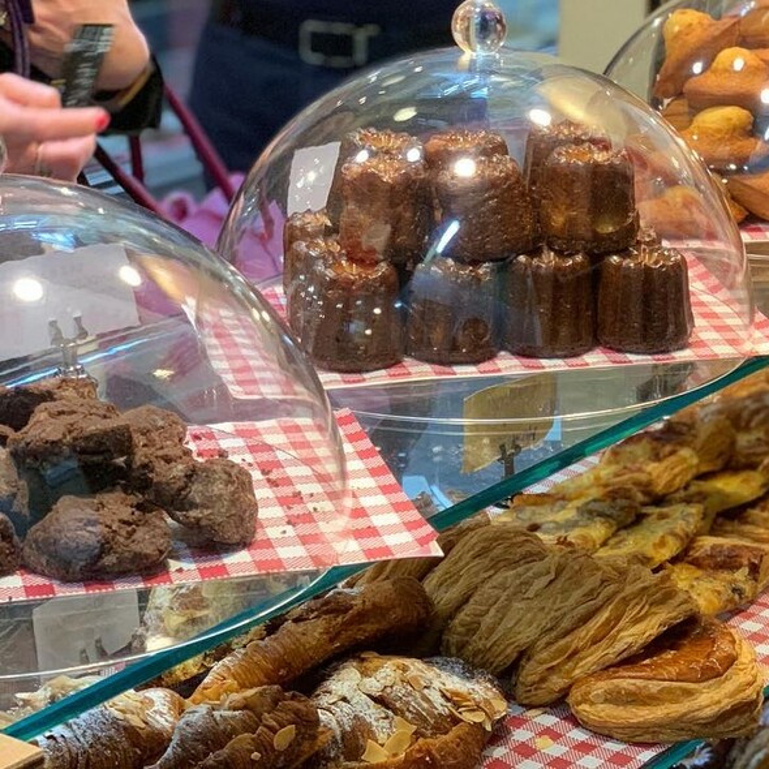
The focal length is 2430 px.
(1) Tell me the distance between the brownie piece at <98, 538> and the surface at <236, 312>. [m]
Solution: My estimate is 0.172 m.
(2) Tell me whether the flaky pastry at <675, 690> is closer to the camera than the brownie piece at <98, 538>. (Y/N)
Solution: N
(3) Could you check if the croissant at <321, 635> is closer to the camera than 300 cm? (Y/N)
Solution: Y
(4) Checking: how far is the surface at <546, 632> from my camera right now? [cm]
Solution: Close to 131.1 cm.
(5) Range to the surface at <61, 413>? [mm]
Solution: 1101 mm.
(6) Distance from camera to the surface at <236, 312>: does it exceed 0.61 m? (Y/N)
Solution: Y
